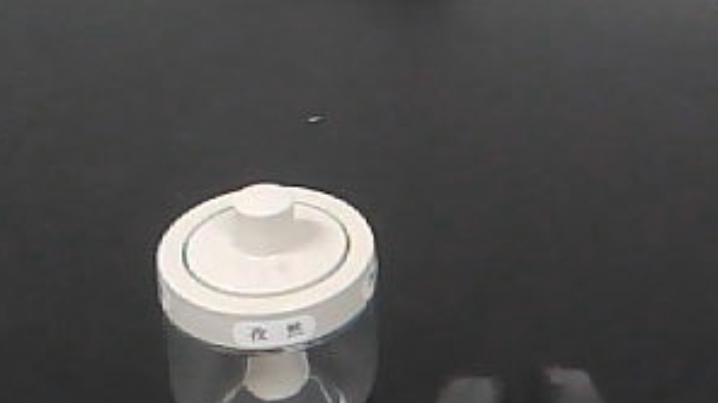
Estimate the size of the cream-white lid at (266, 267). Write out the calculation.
Physical size ≈ 7.8 cm
Endpoints: (158, 267), (374, 267)
Apparent size = 374 - 158 = 216 px
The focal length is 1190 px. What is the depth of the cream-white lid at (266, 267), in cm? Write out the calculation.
Depth = focal length · physical size / apparent size = 1190 · 7.8 / 216 = 43.0 cm
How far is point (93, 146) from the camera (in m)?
0.653
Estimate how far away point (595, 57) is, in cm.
77.1
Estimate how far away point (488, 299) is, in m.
0.558
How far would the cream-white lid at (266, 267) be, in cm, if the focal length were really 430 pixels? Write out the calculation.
Depth = focal length · physical size / apparent size = 430 · 7.8 / 216 = 15.5 cm
